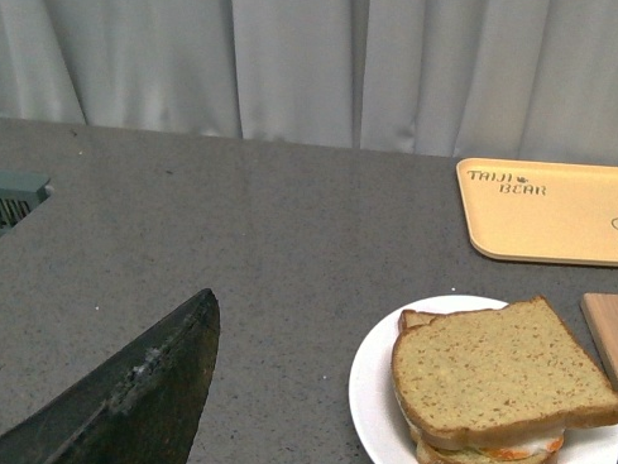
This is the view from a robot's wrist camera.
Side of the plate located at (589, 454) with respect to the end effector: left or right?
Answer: right
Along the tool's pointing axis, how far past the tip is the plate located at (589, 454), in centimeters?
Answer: 13.7
